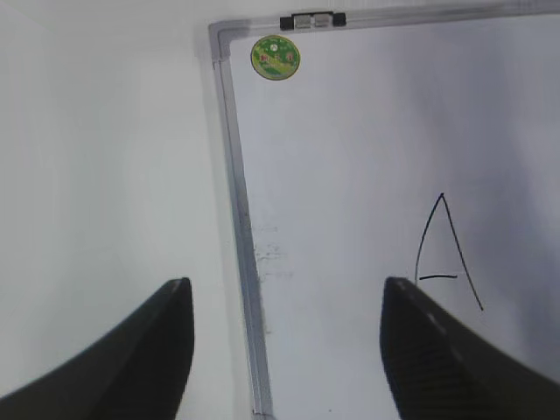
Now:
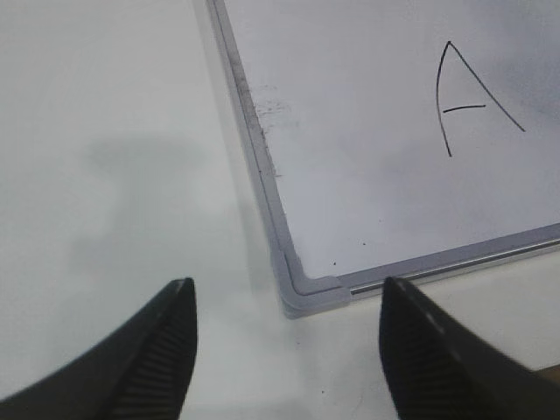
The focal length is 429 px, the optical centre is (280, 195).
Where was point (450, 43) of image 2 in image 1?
[442, 196]
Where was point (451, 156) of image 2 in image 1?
hidden
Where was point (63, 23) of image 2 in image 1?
[68, 110]
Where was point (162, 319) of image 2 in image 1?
on the gripper
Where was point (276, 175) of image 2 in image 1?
[267, 331]
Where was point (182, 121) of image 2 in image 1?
[186, 258]
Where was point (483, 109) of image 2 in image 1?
[454, 281]
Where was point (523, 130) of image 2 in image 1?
[482, 309]
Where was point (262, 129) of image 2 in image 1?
[259, 277]
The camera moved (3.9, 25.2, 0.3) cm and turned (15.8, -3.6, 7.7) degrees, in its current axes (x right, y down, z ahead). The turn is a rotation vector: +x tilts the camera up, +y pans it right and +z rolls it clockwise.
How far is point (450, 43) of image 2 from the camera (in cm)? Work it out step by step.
In image 1: (442, 196)
Lens distortion: small
Without the rotation = (442, 196) rotated by (-15.8, 3.6, -7.7) degrees = (486, 293)
Disparity in y = 293 - 43 = 250 px
Pixels from centre = 293 - 195 = 98 px
Depth = (focal length × move down - pixels from centre × move ahead) / disparity = (429 × 25.2 - 98 × 0.3) / 250 = (10810.8 - 29.4) / 250 = 10781.4 / 250 = 43.1 cm
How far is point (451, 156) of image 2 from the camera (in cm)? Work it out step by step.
In image 1: hidden, so can't triangulate
Depth ≈ 36.2 cm
